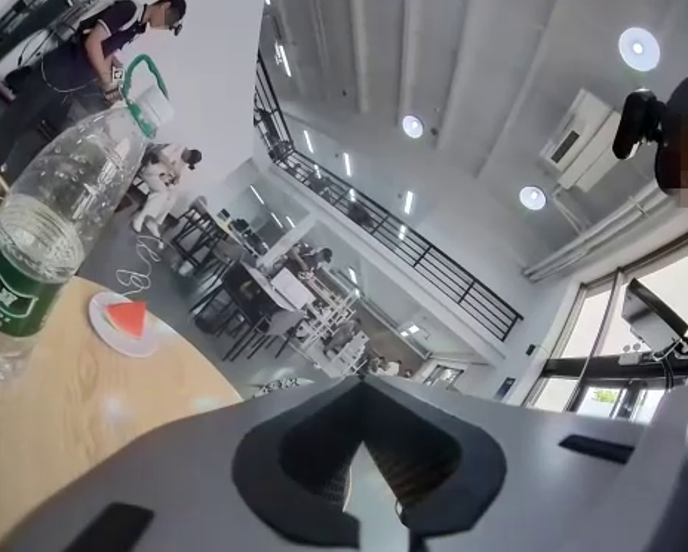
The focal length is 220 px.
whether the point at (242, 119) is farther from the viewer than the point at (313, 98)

no

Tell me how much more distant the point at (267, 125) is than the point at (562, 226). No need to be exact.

5 ft

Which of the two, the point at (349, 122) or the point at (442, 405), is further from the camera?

the point at (349, 122)

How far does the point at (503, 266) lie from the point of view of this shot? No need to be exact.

14 ft

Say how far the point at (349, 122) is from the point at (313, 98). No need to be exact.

4 ft

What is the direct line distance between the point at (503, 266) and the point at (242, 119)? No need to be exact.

19 ft

